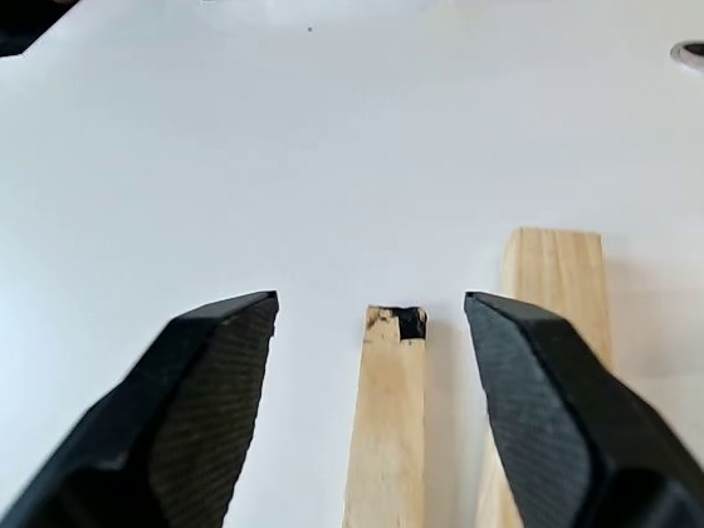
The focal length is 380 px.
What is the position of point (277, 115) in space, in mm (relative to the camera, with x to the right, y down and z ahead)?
(-52, -105, 275)

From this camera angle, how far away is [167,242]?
20.7 cm

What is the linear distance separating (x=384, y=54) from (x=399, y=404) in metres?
0.288

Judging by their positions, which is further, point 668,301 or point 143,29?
point 143,29

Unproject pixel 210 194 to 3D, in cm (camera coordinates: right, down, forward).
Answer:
(-8.3, -4.1, 22.9)

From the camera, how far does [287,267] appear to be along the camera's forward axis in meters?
0.189

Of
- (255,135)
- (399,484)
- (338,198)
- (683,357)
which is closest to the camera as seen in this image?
(399,484)

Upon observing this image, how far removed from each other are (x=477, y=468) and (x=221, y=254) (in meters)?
0.151

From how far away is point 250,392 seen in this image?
0.084 m

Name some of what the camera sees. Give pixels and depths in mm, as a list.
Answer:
- thin bar (384, 453): 122 mm

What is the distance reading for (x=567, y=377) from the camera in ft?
0.189

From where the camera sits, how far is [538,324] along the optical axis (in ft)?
0.226

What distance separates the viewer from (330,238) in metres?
0.198

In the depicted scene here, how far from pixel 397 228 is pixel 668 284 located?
0.403ft

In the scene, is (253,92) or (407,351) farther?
(253,92)

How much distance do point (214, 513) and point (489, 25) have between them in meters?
0.390

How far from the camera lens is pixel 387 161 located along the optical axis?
232 millimetres

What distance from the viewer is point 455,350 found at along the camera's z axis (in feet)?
0.501
